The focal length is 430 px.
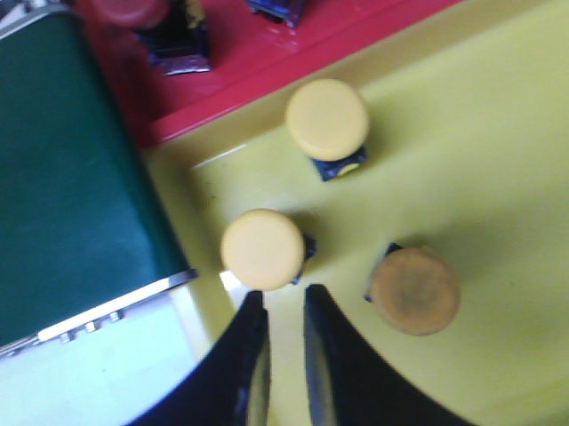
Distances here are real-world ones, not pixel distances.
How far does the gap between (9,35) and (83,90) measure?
5.5cm

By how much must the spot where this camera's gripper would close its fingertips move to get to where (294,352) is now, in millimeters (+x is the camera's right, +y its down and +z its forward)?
(4, 60, 152)

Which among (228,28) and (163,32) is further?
(228,28)

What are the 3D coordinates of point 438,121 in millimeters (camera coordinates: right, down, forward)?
(93, -51, 270)

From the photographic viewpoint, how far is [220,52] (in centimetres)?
29.2

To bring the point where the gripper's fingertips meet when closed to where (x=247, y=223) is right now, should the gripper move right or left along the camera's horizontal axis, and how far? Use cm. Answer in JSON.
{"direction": "left", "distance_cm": 1.9}

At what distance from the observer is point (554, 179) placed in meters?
0.258

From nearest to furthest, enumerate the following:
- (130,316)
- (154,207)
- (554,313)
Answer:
(154,207)
(554,313)
(130,316)

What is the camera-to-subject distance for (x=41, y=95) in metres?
0.229

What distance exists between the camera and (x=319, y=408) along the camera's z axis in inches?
3.50

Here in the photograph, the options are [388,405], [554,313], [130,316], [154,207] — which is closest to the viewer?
[388,405]

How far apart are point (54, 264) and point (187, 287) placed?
70mm

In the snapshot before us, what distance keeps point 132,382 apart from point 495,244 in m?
0.241

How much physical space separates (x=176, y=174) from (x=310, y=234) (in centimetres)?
9.4

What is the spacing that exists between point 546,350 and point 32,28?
1.094 feet

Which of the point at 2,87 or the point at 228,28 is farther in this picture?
the point at 228,28

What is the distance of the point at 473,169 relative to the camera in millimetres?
264

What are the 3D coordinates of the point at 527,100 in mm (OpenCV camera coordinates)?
(144, -62, 264)

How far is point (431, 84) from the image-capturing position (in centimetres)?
27.3

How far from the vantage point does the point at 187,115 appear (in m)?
0.259

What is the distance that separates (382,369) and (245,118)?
0.213 metres

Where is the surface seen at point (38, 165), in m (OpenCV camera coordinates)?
(-0.128, -0.020, 0.227)

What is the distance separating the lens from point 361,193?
27.3 centimetres

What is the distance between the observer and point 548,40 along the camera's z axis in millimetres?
266

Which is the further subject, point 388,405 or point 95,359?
point 95,359

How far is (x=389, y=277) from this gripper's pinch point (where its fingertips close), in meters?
0.089

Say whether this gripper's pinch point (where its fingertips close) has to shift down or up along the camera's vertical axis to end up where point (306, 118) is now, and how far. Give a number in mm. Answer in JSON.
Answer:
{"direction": "up", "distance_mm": 72}
